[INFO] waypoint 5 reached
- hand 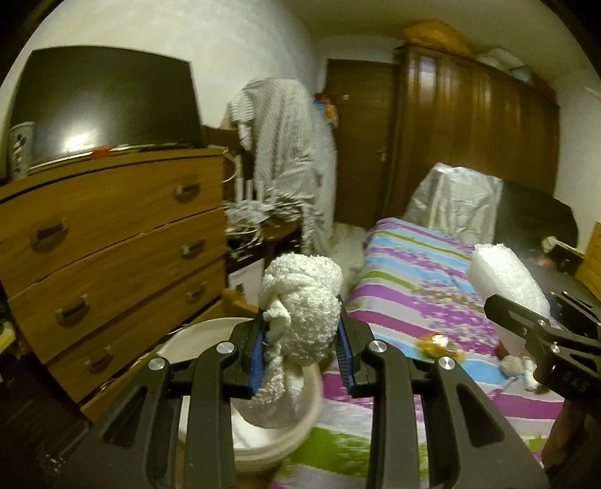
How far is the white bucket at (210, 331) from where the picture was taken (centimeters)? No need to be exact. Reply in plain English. The white bucket at (210, 331) is at a depth of 37 cm.
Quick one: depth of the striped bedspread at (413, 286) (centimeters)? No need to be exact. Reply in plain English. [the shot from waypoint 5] The striped bedspread at (413, 286) lies at roughly 61 cm from the camera.
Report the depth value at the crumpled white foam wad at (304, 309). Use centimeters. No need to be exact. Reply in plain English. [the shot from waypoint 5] By my estimate, the crumpled white foam wad at (304, 309) is 9 cm from the camera.
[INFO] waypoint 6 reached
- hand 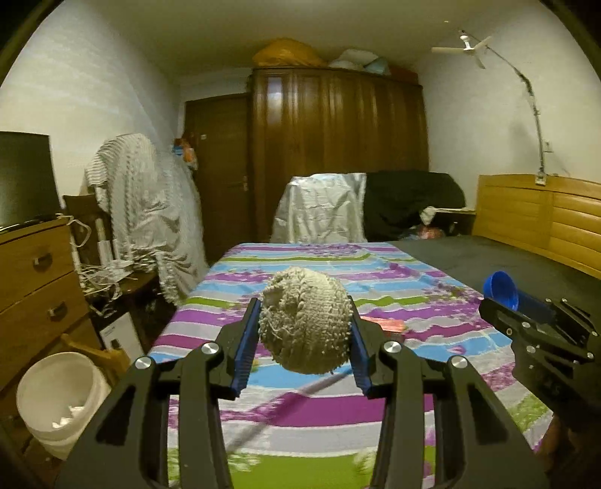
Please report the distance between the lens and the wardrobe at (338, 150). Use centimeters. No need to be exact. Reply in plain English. The picture puts the wardrobe at (338, 150) at a depth of 211 cm.
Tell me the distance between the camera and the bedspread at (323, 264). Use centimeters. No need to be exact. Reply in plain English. The distance between the lens and the bedspread at (323, 264) is 101 cm.
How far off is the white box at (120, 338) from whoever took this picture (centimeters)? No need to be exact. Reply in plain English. The white box at (120, 338) has a depth from the camera of 78 cm.
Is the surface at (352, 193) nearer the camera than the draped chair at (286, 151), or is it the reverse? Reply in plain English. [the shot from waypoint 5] In the comparison between the surface at (352, 193) and the draped chair at (286, 151), the closer to the camera is the draped chair at (286, 151).
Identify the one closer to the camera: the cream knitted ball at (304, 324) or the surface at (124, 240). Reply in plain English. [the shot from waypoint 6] In the comparison between the cream knitted ball at (304, 324) and the surface at (124, 240), the closer to the camera is the cream knitted ball at (304, 324).
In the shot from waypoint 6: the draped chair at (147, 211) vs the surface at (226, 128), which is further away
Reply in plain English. For the draped chair at (147, 211) versus the surface at (226, 128), the deeper object is the surface at (226, 128).
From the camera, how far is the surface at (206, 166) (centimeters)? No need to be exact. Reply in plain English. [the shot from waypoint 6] By my estimate, the surface at (206, 166) is 246 cm from the camera.
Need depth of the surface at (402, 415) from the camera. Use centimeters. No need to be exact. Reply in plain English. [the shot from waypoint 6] The picture puts the surface at (402, 415) at a depth of 5 cm.
